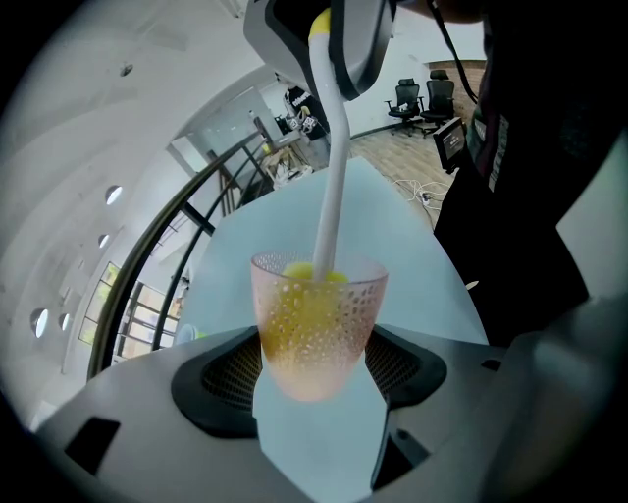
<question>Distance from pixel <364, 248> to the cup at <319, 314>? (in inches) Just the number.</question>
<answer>11.0</answer>
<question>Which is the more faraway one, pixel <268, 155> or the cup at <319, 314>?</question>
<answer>pixel <268, 155></answer>
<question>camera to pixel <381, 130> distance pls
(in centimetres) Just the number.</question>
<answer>306.7</answer>
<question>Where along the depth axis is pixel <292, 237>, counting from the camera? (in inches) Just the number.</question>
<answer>16.5</answer>
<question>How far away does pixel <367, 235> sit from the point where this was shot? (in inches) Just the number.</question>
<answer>12.7</answer>
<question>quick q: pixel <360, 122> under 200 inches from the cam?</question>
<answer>Yes</answer>
